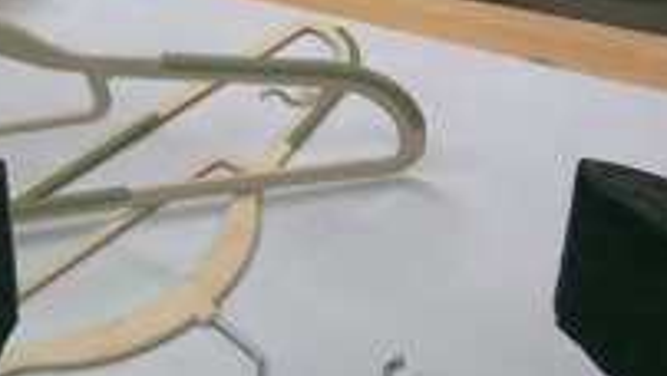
**How far from the camera would you say the surface at x=407, y=136 is?**
32.8cm

**Is it the surface at x=219, y=183 or the surface at x=275, y=344 that's farther from the camera?**
the surface at x=219, y=183

**Is it the surface at x=642, y=288 or the surface at x=533, y=202 that's farther from the camera?**
the surface at x=533, y=202

